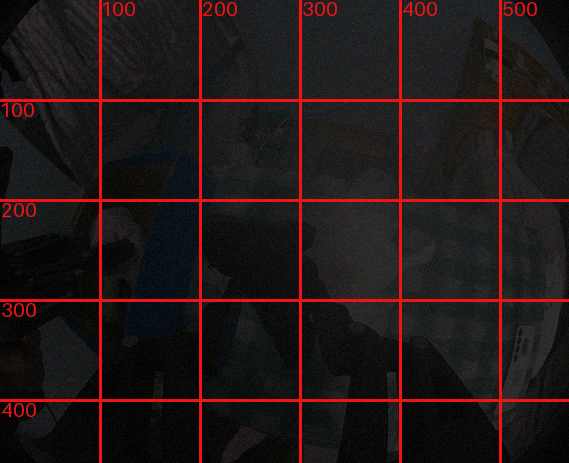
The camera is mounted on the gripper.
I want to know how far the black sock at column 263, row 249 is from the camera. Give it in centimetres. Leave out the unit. 9.7
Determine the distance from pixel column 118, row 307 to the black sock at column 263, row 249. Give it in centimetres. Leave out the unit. 33.0
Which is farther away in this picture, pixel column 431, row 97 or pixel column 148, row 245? pixel column 431, row 97
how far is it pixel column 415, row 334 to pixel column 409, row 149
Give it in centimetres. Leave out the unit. 98.3
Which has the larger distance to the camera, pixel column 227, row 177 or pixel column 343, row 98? pixel column 343, row 98
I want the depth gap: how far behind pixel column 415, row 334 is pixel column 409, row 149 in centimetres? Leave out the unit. 66.7
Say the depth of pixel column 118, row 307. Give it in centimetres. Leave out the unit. 27.5
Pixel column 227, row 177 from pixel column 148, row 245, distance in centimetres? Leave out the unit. 19.6
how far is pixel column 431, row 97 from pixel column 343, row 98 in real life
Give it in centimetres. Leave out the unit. 50.3
